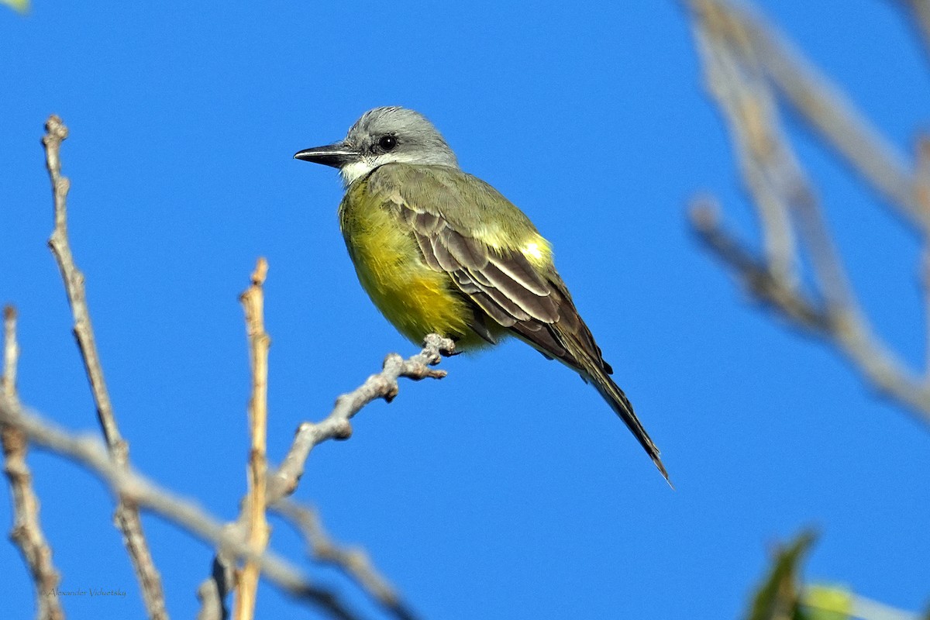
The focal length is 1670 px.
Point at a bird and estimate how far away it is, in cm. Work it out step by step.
Pixel: (456, 251)
Opposite edges: (335, 142), (670, 483)
Span in pixels = √((670 - 335)² + (483 - 142)²) = 478 px
Physical span ≈ 19.0 cm
Distance = focal length × physical span / span in pixels = 1670 × 19.0 / 478 = 66.4 cm
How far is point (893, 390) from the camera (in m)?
0.287
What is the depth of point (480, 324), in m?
0.656
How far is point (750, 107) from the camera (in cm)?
30.0
